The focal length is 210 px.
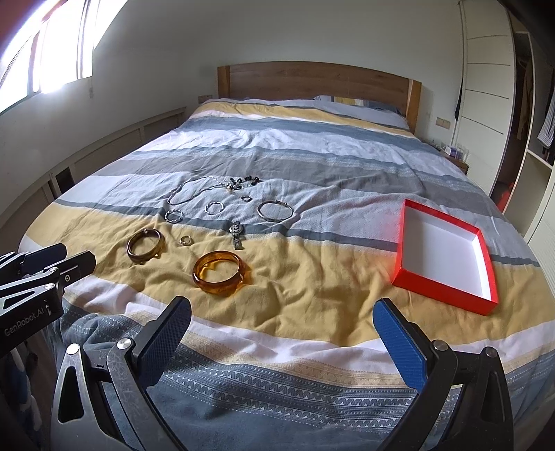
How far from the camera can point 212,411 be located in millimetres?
146

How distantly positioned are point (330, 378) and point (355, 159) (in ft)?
2.16

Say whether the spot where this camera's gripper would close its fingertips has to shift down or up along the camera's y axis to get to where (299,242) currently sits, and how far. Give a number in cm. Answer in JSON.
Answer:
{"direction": "up", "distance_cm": 2.7}

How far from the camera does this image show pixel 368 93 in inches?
55.99

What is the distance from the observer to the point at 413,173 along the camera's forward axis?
577 millimetres

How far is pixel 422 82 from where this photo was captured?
1.23m

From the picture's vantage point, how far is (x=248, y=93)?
161.9 centimetres

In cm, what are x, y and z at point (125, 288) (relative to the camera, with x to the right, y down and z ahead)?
(-23.4, 7.8, 24.9)

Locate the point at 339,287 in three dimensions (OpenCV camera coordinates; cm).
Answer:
(7.4, 6.7, 26.8)

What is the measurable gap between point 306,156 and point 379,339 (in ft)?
1.93

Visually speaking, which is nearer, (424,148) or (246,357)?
(246,357)

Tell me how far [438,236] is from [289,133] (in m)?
0.77

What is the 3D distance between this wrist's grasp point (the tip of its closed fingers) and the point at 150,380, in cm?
9.2

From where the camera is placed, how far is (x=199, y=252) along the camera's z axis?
0.32 meters

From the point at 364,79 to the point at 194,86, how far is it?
1.64m

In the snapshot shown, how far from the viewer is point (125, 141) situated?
122.5cm

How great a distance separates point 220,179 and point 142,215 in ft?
0.71

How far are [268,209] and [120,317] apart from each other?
0.32m

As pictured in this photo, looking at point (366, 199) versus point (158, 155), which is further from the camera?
point (158, 155)

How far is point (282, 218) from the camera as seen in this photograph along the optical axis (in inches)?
15.66

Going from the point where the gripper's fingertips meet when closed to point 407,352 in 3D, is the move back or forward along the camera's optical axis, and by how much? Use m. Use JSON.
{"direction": "back", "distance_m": 0.063}

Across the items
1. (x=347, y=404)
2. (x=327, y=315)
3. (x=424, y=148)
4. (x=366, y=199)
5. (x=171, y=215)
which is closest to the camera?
(x=347, y=404)

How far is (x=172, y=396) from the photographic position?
151mm

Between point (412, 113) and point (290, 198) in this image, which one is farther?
point (412, 113)

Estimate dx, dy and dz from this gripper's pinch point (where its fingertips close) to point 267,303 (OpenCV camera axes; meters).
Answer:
(-0.019, 0.046, 0.124)

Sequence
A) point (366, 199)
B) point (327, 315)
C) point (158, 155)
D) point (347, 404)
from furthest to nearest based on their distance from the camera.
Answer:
point (158, 155)
point (366, 199)
point (327, 315)
point (347, 404)

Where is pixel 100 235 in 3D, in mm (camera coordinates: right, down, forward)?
(-395, -2, 338)
